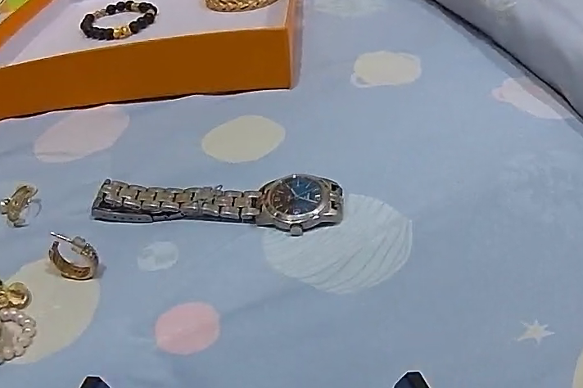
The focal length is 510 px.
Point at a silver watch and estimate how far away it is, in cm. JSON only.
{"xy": [297, 201], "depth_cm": 17.2}
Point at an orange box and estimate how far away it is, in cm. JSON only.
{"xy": [33, 65], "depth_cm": 22.9}
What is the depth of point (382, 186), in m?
0.18
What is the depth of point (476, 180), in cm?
17.7
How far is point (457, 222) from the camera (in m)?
0.16
